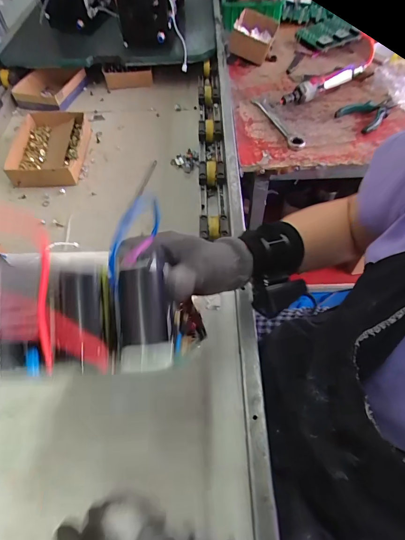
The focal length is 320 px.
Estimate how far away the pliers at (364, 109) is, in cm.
66.6
